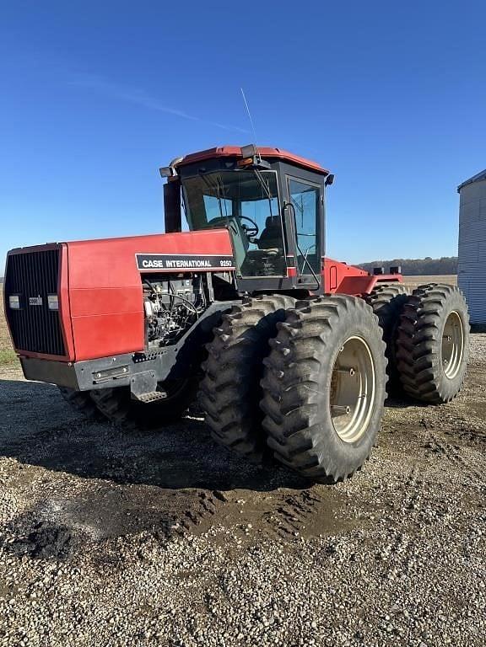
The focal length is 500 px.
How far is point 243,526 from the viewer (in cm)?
357

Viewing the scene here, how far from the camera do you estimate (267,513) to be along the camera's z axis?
3762 mm

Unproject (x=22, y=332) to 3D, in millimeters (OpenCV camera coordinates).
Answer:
(-1903, 76, 4352)

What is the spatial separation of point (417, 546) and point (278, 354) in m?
1.61

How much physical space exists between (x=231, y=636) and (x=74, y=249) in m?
2.74

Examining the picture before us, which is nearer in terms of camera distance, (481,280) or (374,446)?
(374,446)

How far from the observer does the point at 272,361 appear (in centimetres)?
388

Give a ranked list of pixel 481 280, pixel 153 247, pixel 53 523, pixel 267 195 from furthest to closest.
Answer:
pixel 481 280 > pixel 267 195 > pixel 153 247 > pixel 53 523

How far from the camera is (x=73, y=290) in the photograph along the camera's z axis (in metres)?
3.74

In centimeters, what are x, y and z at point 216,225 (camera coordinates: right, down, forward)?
(-29, -107, 548)

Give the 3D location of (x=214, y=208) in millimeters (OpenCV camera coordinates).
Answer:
(-307, -1249, 5473)

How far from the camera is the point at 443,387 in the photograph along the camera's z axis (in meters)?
6.55

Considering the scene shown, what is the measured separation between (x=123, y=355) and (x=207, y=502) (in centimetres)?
135

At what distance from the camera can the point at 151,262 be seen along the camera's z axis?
4301 mm

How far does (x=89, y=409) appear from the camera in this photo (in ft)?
19.2

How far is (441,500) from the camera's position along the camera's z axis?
393 centimetres

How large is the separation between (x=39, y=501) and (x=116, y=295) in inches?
70.8

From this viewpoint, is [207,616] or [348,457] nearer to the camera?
[207,616]

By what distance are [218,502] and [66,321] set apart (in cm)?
181

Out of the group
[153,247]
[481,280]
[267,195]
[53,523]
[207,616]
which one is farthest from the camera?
[481,280]

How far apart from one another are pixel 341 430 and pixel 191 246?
86.1 inches

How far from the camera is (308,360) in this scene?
3838 millimetres

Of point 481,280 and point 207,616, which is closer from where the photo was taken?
point 207,616
